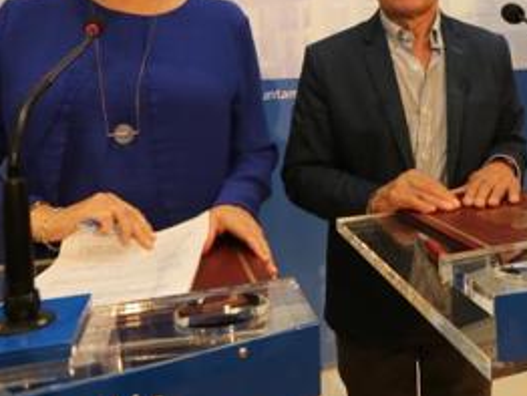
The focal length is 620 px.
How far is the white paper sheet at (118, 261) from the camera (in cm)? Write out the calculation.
Endpoints: (36, 277), (202, 257)
Physical size ≈ 21.5 cm
Apparent size = √((202 - 36)² + (277 - 257)²) = 167 px
Depth = focal length × physical size / apparent size = 620 × 21.5 / 167 = 79.8 cm
